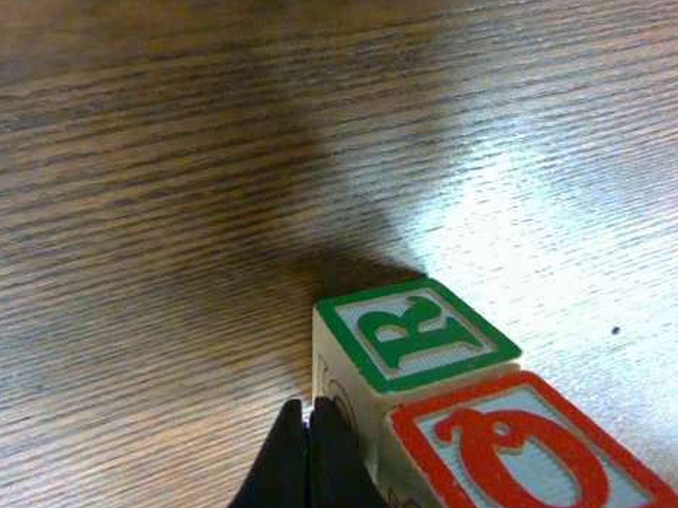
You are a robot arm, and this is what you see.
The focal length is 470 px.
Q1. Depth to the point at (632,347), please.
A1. It's roughly 15.9 centimetres from the lens.

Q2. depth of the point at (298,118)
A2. That's 8.1 centimetres.

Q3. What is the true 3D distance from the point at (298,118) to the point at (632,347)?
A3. They're about 14.1 centimetres apart.

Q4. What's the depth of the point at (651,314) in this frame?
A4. The point at (651,314) sits about 15.5 centimetres away.

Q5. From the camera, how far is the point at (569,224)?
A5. It's about 12.1 centimetres away.

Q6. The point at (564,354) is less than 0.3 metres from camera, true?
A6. Yes

